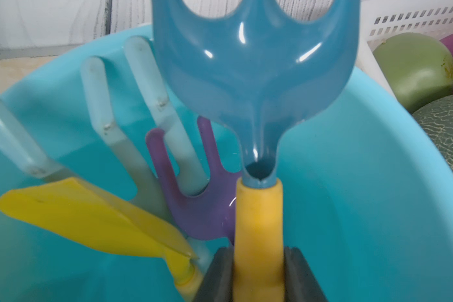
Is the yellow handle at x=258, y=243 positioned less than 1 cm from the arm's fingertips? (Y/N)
N
